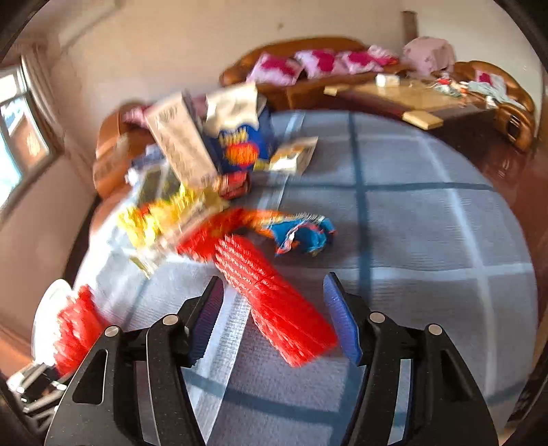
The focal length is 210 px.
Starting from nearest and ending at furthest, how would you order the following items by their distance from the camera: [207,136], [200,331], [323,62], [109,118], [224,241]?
[200,331]
[224,241]
[207,136]
[109,118]
[323,62]

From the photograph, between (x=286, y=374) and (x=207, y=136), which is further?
(x=207, y=136)

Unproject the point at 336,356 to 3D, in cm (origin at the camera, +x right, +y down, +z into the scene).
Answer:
(4.2, 8.4, 11.2)

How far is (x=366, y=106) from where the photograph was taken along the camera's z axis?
2.927ft

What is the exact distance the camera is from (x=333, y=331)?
103 mm

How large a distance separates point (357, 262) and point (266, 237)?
0.274 feet

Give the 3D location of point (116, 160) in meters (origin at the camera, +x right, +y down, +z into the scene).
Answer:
(-0.917, -0.382, 0.965)

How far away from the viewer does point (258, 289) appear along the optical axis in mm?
125

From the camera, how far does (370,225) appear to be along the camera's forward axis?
0.567 ft

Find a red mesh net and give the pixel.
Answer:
[246,261]

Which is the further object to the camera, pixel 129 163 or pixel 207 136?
pixel 129 163

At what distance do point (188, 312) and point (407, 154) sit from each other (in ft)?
0.924

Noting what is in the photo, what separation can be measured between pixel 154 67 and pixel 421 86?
2.622m

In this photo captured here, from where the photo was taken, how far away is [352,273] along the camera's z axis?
148 mm

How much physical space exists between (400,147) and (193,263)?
0.943 feet

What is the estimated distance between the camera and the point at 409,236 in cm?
15.1

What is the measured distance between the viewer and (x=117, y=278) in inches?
8.03

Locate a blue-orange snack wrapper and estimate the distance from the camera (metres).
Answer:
(301, 233), 0.155 metres

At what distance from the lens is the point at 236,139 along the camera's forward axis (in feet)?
0.825
